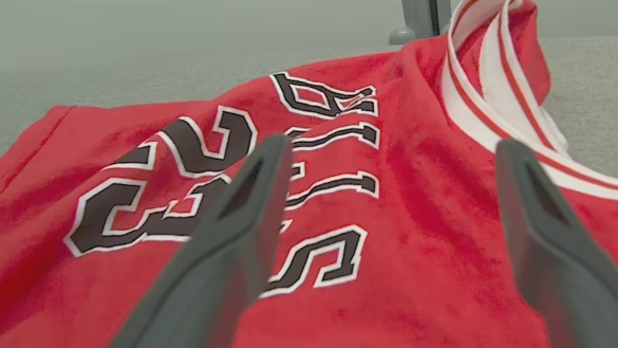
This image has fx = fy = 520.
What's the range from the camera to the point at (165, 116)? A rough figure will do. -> 12 in.
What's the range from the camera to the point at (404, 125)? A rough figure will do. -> 9 in.
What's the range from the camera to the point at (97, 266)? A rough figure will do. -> 10 in.
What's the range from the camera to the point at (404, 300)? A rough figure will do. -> 7 in.
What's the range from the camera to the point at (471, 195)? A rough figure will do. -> 8 in.
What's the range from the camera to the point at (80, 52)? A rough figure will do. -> 35 in.
